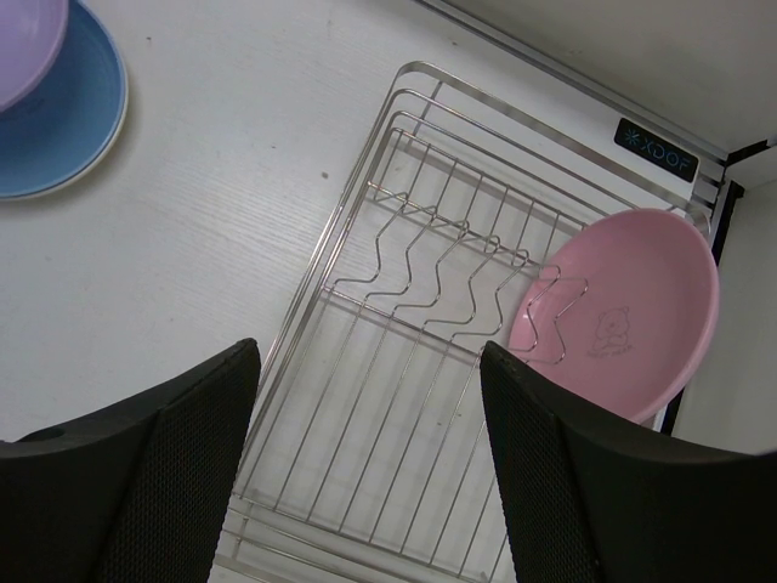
- After spinning the image a full circle, would the pink plate at 637,330 lie right or left of centre?
= right
- To move the pink plate at 637,330 toward the frame edge it is already nearest, should the wrist yaw left or right?
= left
